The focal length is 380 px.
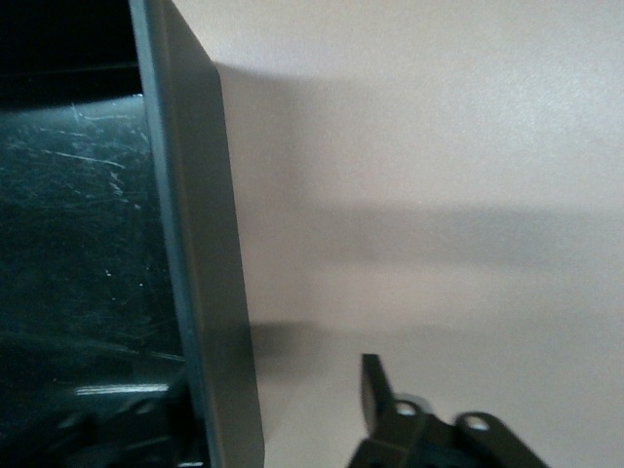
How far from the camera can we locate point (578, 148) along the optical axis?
17.8 cm

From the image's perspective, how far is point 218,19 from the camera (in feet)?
0.551

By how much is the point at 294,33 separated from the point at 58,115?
11.7cm

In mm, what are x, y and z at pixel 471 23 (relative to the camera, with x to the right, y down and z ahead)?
(70, -95, 167)

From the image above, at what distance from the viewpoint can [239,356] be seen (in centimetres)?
15.5

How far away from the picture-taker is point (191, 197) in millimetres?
95

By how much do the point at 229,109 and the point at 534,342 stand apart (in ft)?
0.646

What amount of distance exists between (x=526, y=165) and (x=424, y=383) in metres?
0.125

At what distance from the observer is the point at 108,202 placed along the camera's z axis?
185 millimetres

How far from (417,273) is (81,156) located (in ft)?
0.574

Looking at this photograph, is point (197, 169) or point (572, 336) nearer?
point (197, 169)

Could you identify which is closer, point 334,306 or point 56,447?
point 56,447

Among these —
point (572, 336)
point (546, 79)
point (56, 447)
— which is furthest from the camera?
point (572, 336)

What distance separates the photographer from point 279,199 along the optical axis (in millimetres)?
185

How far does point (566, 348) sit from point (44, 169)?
0.928 ft

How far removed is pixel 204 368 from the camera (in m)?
0.097

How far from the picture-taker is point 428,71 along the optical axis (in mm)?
172

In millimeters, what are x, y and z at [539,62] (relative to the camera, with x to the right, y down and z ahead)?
(103, -79, 170)

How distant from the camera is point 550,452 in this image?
213mm

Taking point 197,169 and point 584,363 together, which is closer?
point 197,169

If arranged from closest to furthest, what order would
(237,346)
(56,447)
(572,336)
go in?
1. (56,447)
2. (237,346)
3. (572,336)

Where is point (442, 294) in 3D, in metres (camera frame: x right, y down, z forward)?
(0.066, 0.031, 0.194)

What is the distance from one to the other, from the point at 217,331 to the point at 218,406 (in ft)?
0.069
